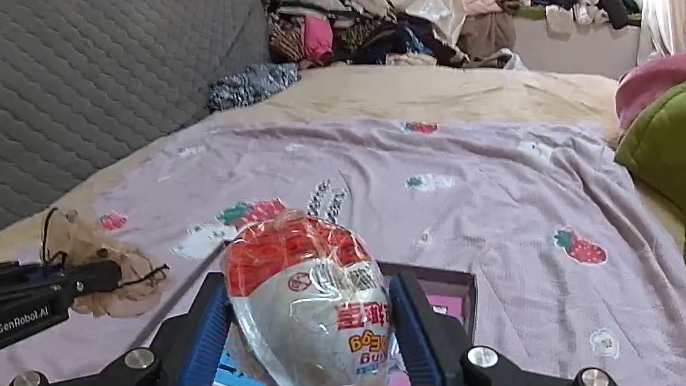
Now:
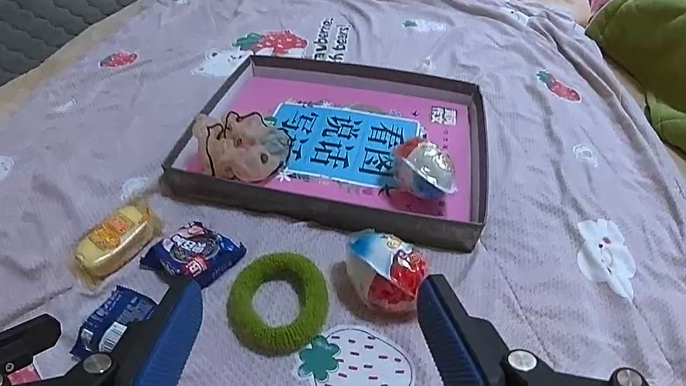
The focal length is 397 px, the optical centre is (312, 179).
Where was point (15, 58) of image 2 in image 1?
[20, 200]
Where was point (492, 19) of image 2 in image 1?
[510, 161]
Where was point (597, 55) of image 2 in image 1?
[629, 188]
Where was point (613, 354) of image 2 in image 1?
out of view
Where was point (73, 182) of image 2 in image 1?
[39, 362]
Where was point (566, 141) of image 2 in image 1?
[581, 330]
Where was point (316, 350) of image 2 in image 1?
out of view
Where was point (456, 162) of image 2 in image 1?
hidden
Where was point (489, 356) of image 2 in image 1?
on the gripper
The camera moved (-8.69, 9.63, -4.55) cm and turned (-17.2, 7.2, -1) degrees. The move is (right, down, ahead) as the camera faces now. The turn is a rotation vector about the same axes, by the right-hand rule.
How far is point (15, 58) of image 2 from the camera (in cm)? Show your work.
Same point in image 1: (20, 200)
Lens distortion: too large to triangulate
Depth by eye: about 62.8 cm
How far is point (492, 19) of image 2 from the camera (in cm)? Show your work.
Same point in image 1: (510, 161)
Lens distortion: too large to triangulate
Depth by eye: about 66.6 cm
